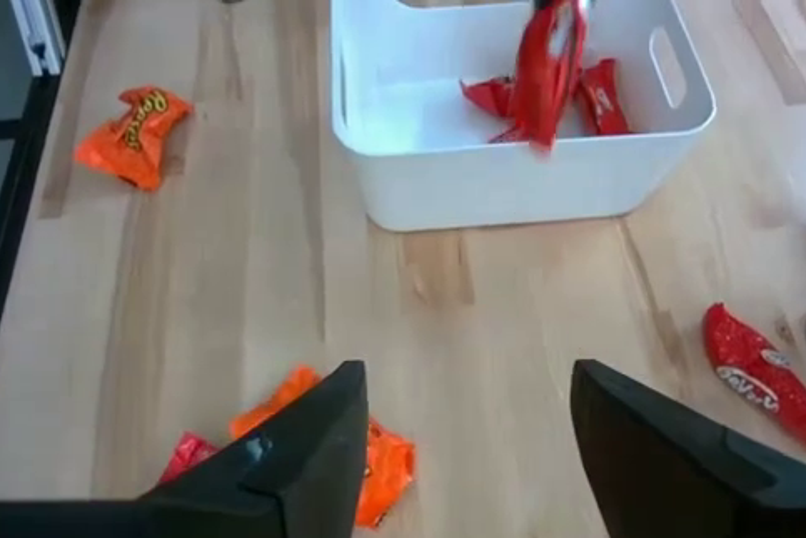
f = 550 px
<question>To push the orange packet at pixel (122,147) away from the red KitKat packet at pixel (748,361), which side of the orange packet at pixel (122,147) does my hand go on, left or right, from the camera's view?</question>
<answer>right</answer>
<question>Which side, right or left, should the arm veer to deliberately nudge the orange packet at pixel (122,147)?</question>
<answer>left</answer>
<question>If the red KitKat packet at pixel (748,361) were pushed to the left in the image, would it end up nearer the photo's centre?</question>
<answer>yes</answer>
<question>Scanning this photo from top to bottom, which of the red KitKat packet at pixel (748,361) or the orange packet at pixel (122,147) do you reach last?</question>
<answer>the red KitKat packet</answer>
